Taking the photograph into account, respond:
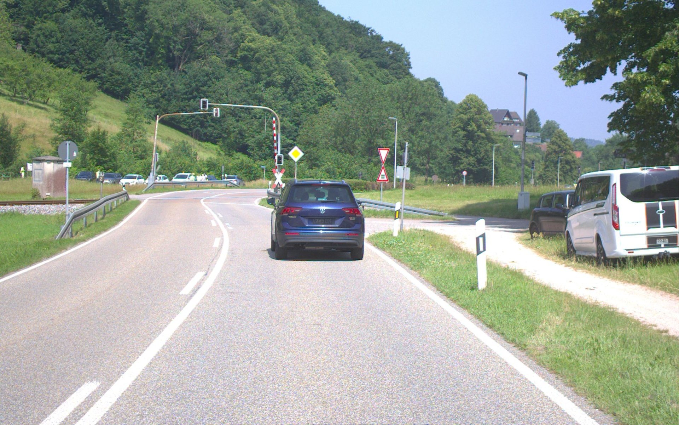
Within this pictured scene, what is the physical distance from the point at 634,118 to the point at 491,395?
98.4ft

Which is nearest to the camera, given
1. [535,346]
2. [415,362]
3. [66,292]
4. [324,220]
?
[415,362]

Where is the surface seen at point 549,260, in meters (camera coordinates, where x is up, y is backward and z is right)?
(-1.12, -26.45, 4.63)

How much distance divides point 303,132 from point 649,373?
52.0 meters

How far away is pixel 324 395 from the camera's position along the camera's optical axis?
29.9ft

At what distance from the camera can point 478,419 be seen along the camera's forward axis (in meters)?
8.21

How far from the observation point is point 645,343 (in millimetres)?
11633

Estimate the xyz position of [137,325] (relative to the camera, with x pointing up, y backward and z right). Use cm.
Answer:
(-131, -1356, -223)

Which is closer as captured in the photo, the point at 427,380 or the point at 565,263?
the point at 427,380

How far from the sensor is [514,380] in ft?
32.4

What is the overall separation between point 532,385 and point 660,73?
1072 inches

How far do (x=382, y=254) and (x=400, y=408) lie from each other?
18646mm

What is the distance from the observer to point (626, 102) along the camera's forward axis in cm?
3791

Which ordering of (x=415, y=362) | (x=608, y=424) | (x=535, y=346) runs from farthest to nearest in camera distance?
(x=535, y=346) → (x=415, y=362) → (x=608, y=424)

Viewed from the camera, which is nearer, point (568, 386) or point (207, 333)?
point (568, 386)

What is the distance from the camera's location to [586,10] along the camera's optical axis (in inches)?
1457

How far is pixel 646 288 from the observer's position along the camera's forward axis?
19.2 m

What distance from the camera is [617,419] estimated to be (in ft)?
26.9

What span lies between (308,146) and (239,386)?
51.8 meters

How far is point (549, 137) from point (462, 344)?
41.6 metres

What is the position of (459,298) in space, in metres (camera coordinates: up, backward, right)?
(-1.24, -16.77, 1.69)

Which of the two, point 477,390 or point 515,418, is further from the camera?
point 477,390

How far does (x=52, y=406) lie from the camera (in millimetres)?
8609
